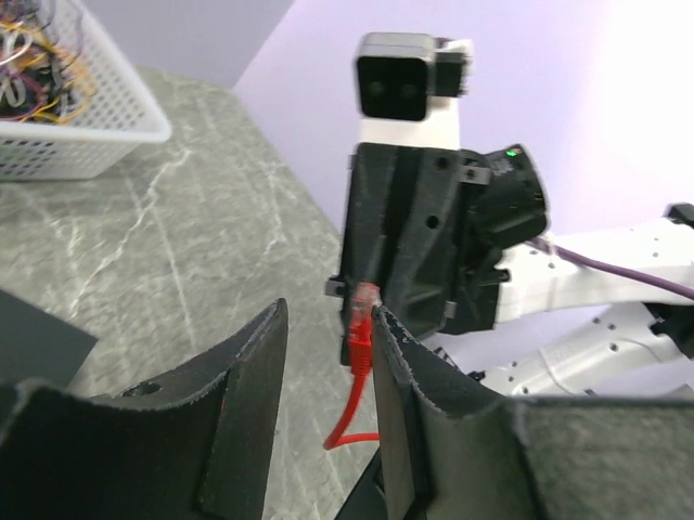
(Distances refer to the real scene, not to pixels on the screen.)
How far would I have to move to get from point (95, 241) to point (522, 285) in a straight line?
~414 mm.
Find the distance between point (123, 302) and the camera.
~413 mm.
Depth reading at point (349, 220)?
~241 mm.
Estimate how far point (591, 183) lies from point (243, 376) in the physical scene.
~726 mm.
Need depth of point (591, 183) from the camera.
~667 mm.
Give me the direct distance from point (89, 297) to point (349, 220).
~290 mm.
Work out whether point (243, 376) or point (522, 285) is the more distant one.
Point (522, 285).
